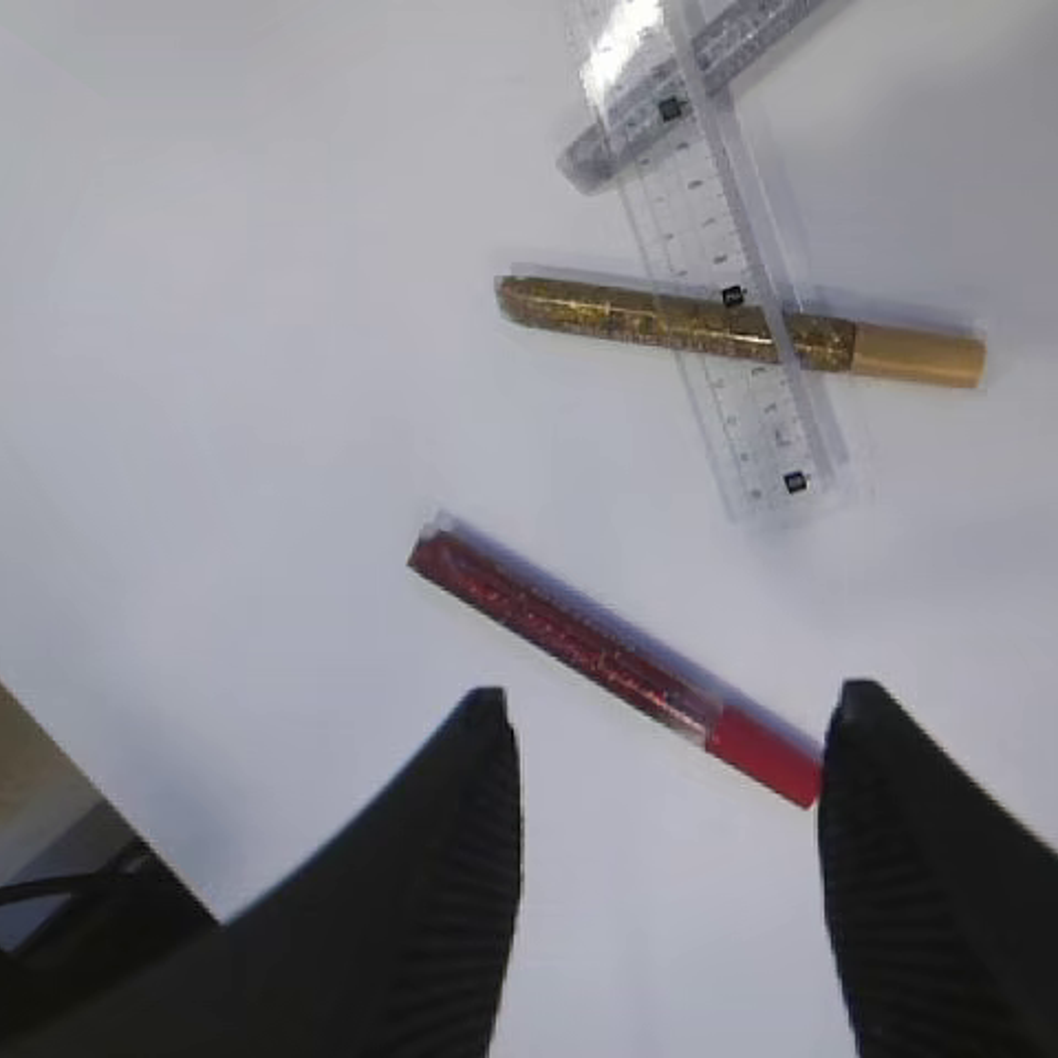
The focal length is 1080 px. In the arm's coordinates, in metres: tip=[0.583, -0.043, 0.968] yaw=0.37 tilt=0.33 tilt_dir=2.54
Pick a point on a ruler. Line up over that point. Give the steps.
Ruler: pixel (715, 245)
Spot straight below the gripper: (775, 480)
Error right in the picture: about -0.017 m
Error up in the picture: about 0.064 m
Picture right, in the arm's axes = (cos(yaw), sin(yaw)) = (cos(0.37), sin(0.37)) = (0.932, 0.362)
Picture up, in the arm's axes = (-sin(yaw), cos(yaw)) = (-0.362, 0.932)
Move = error right * picture right + error up * picture up = -0.017 * (0.932, 0.362) + 0.064 * (-0.362, 0.932) = (-0.039, 0.053) m
Goal = tip + move = (0.583, -0.043) + (-0.039, 0.053) = (0.544, 0.010) m
Length of the move = sqrt((-0.039)^2 + 0.053^2) = 0.066 m
Lined up to begin with (within 0.02 m)? 0.066 >= 0.02, so no
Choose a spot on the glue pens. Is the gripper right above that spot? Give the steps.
Glue pens: pixel (737, 331)
Spot straight below the gripper: (775, 480)
Error right in the picture: about -0.010 m
Error up in the picture: about 0.040 m
Picture right, in the arm's axes = (cos(yaw), sin(yaw)) = (cos(0.37), sin(0.37)) = (0.932, 0.362)
Picture up, in the arm's axes = (-sin(yaw), cos(yaw)) = (-0.362, 0.932)
Move = error right * picture right + error up * picture up = -0.010 * (0.932, 0.362) + 0.040 * (-0.362, 0.932) = (-0.024, 0.034) m
Goal = tip + move = (0.583, -0.043) + (-0.024, 0.034) = (0.559, -0.009) m
Length of the move = sqrt((-0.024)^2 + 0.034^2) = 0.042 m
Lined up (within 0.02 m)? 0.042 >= 0.02, so no
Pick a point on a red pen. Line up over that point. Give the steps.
Red pen: pixel (616, 657)
Spot straight below the gripper: (775, 480)
Error right in the picture: about -0.042 m
Error up in the picture: about -0.048 m
Picture right, in the arm's axes = (cos(yaw), sin(yaw)) = (cos(0.37), sin(0.37)) = (0.932, 0.362)
Picture up, in the arm's axes = (-sin(yaw), cos(yaw)) = (-0.362, 0.932)
Move = error right * picture right + error up * picture up = -0.042 * (0.932, 0.362) + (-0.048) * (-0.362, 0.932) = (-0.022, -0.060) m
Goal = tip + move = (0.583, -0.043) + (-0.022, -0.060) = (0.561, -0.103) m
Length of the move = sqrt((-0.022)^2 + (-0.060)^2) = 0.064 m
Lined up to begin with (within 0.02 m)? 0.064 >= 0.02, so no
